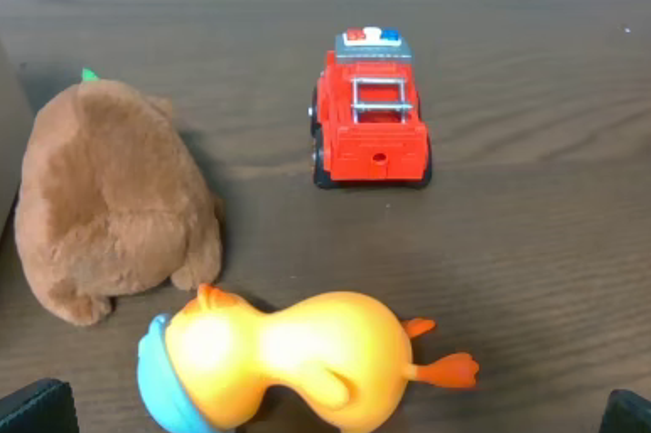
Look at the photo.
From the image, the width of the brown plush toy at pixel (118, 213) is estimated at seven centimetres.
